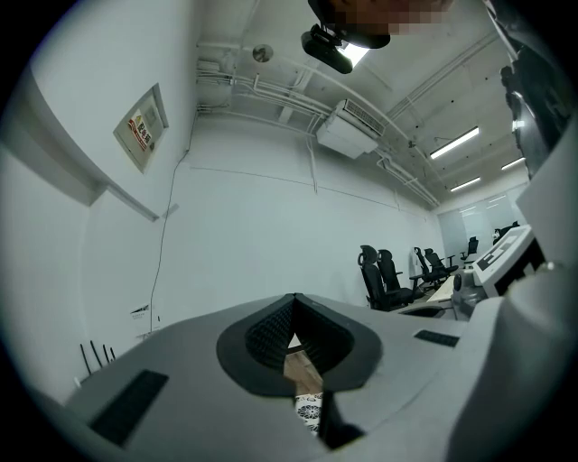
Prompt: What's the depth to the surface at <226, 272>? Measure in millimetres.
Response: 1150

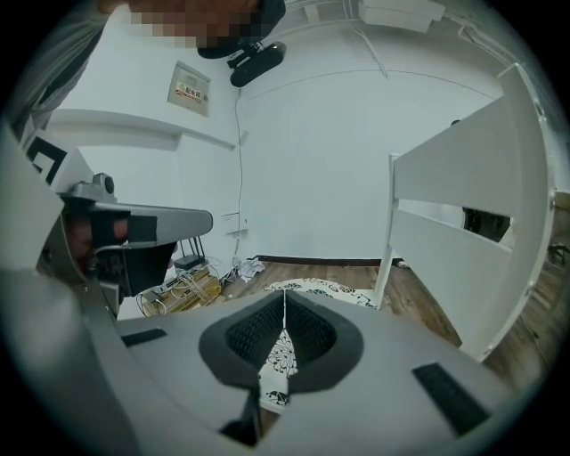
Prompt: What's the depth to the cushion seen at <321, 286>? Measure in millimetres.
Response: 421

